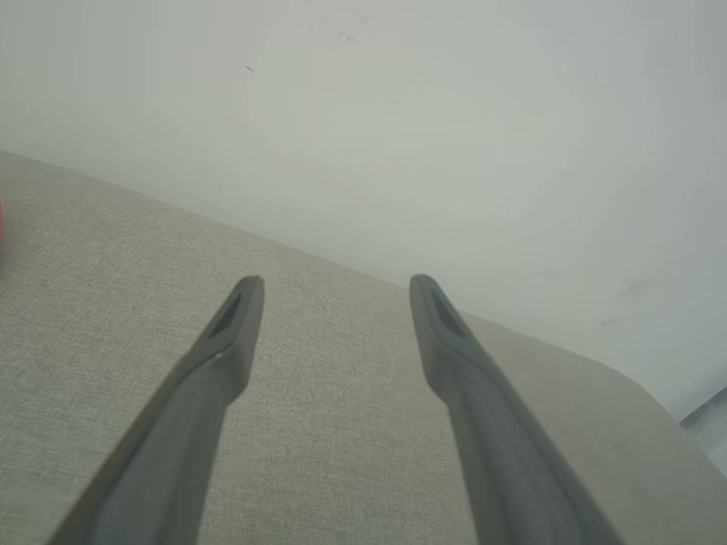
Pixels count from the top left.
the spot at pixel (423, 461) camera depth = 283 mm.
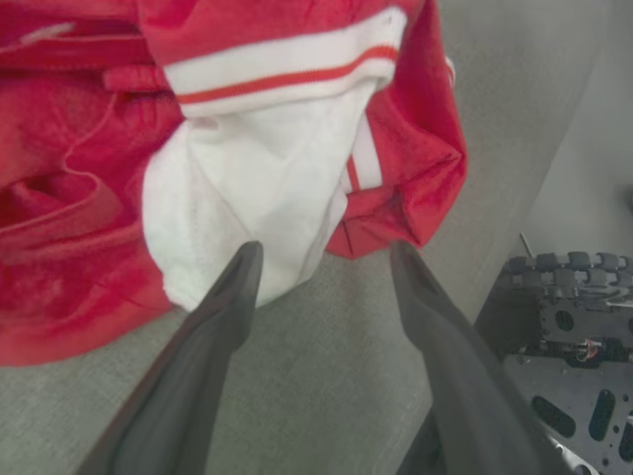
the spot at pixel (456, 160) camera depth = 146 mm.
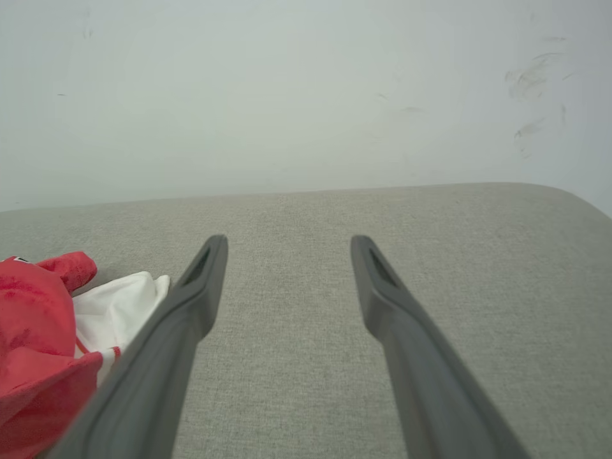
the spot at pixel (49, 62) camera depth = 519 mm.
